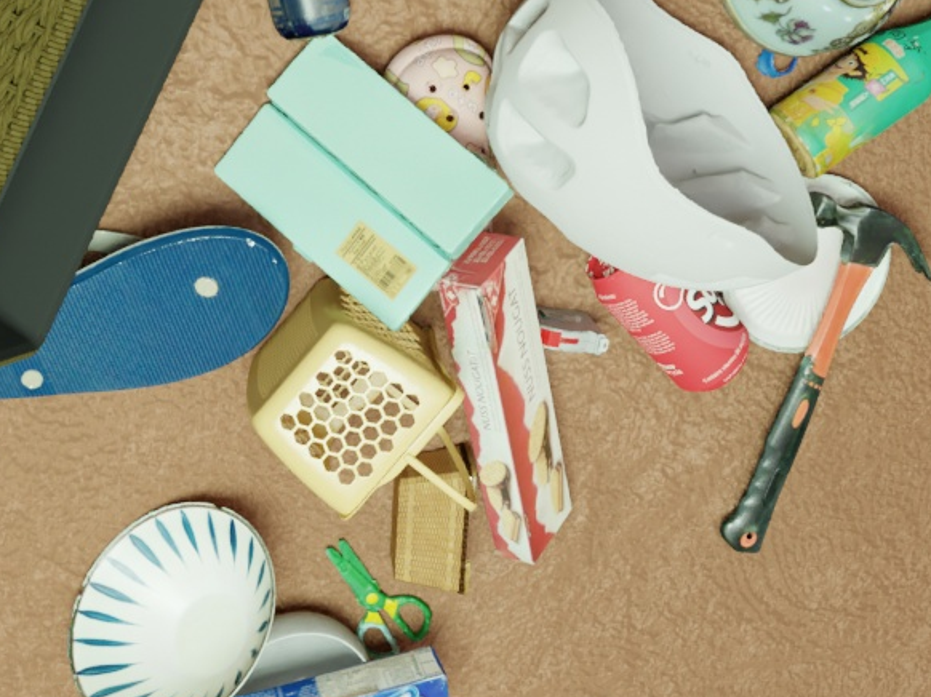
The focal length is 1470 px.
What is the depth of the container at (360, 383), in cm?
107.7
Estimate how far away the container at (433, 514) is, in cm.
118.9
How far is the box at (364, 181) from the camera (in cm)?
104.4
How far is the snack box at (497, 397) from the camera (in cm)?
113.4
